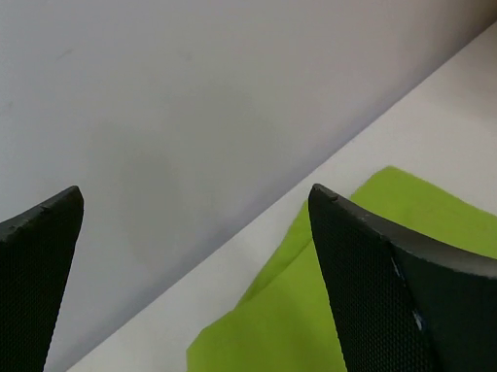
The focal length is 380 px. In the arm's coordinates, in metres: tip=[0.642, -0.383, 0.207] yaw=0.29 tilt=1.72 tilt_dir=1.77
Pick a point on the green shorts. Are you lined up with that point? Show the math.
Green shorts: pixel (313, 314)
Going straight down, the gripper lands at: (330, 351)
Error right in the picture ~ -0.005 m
Error up in the picture ~ 0.028 m
Picture right, in the arm's axes = (cos(yaw), sin(yaw)) = (cos(0.29), sin(0.29)) = (0.958, 0.286)
Picture up, in the arm's axes = (-sin(yaw), cos(yaw)) = (-0.286, 0.958)
Move = error right * picture right + error up * picture up = -0.005 * (0.958, 0.286) + 0.028 * (-0.286, 0.958) = (-0.013, 0.025) m
New position = tip + move = (0.642, -0.383) + (-0.013, 0.025) = (0.629, -0.358) m
Length of the move = sqrt((-0.013)**2 + 0.025**2) = 0.028 m
Lined up (within 0.02 m)? 0.028 >= 0.02, so no
